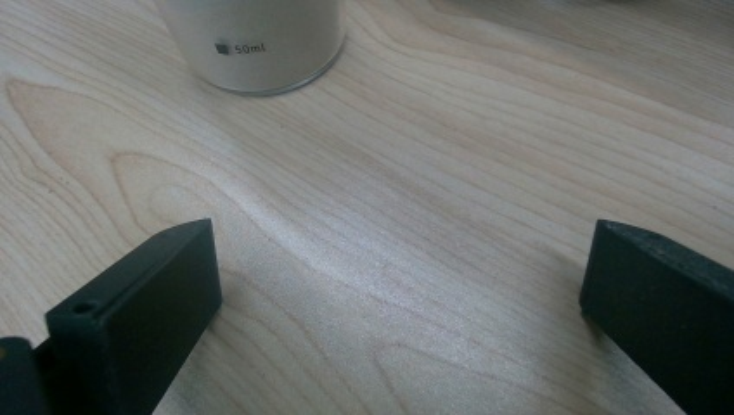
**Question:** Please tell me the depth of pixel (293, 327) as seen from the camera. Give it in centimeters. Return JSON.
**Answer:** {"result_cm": 9.7}

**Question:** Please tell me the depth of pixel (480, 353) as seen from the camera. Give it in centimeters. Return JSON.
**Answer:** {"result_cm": 9.4}

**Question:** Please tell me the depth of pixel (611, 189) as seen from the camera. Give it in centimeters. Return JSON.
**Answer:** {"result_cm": 11.5}

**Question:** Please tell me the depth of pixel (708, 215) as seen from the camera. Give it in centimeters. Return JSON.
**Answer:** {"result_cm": 11.0}

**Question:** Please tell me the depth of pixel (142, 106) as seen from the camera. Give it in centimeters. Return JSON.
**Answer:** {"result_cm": 13.2}

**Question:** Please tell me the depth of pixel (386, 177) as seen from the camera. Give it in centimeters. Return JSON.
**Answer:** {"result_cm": 11.8}

